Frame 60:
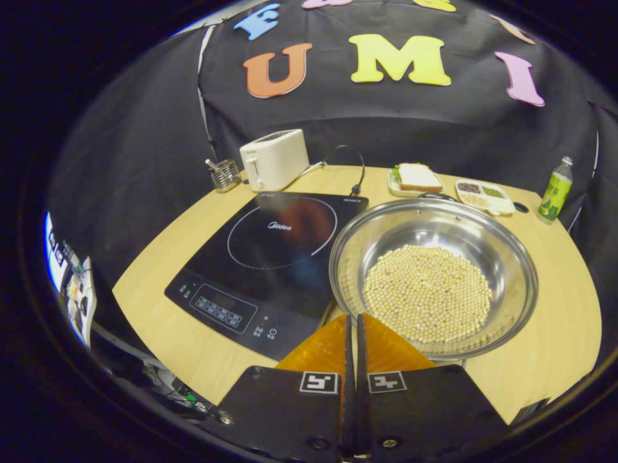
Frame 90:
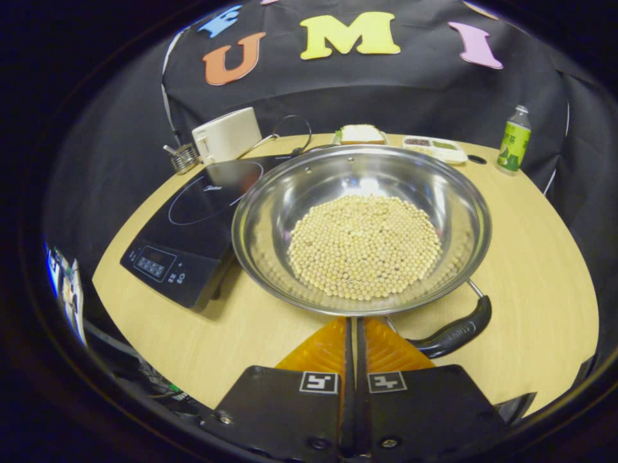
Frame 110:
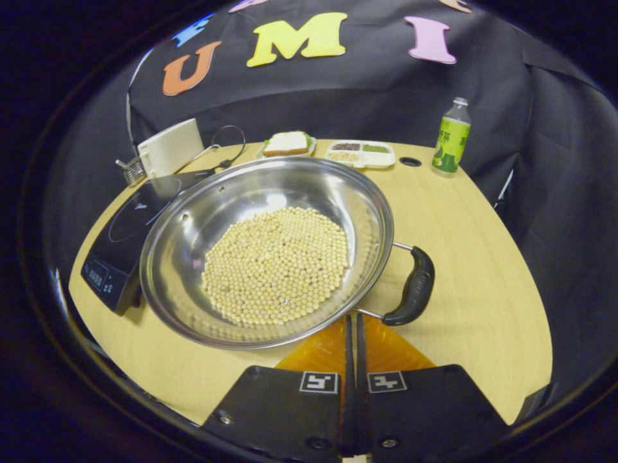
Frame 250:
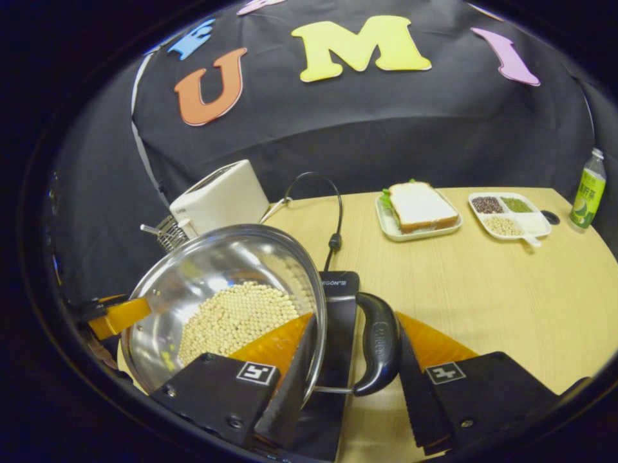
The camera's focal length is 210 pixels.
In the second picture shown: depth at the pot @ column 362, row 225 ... 0.242 m
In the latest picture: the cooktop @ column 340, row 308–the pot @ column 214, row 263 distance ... 0.175 m
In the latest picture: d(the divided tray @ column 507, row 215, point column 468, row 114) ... 0.350 m
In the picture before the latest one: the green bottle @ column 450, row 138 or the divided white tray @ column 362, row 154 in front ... The green bottle
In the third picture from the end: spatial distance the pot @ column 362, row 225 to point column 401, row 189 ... 0.084 m
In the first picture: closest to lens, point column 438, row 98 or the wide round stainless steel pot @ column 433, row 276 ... The wide round stainless steel pot @ column 433, row 276
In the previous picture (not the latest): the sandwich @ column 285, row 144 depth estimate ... 0.480 m
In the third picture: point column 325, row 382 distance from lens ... 0.060 m
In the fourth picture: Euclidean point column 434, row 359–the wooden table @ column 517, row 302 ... 0.222 m
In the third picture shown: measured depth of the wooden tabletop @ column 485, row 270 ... 0.184 m
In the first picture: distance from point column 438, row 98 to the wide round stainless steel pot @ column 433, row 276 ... 0.677 m
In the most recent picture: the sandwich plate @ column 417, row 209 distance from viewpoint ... 0.315 m
